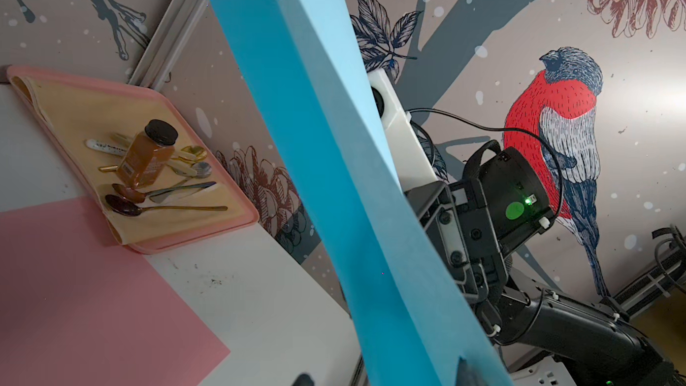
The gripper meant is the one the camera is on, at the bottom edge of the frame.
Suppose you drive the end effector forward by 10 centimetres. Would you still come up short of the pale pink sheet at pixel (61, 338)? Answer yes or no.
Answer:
yes
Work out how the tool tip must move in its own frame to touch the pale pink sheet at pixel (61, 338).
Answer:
left: 34.3 centimetres, down: 19.6 centimetres, forward: 18.6 centimetres
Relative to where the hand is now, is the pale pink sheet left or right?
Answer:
left
